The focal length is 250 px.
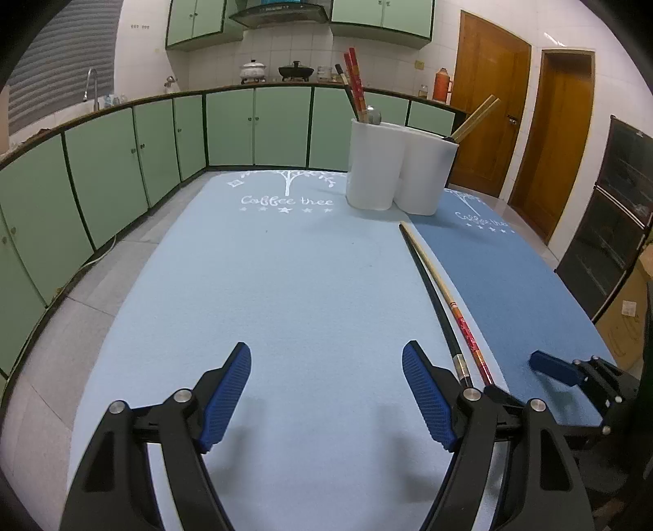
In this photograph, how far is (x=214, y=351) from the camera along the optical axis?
0.521 ft

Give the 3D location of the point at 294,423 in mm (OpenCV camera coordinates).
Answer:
(-19, 85, 128)

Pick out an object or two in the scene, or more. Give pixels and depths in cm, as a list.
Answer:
- pale blue mat (286, 286): 21.4 cm

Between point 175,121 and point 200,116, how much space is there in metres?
0.367

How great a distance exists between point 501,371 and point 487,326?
5.0cm

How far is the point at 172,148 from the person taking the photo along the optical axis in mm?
1365

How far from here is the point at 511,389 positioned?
0.145 m

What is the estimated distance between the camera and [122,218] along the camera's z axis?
3.490ft

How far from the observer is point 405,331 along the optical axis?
187 mm

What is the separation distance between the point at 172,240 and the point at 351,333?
227mm

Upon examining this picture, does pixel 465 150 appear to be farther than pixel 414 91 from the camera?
Yes

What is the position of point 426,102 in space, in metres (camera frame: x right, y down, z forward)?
(0.752, -1.310, 1.427)

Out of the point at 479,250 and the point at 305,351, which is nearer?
the point at 305,351

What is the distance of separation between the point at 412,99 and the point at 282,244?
6.131ft

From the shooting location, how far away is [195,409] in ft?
0.217

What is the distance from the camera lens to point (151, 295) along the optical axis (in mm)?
188

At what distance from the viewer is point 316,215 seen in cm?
31.5

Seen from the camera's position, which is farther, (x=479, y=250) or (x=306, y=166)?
(x=306, y=166)
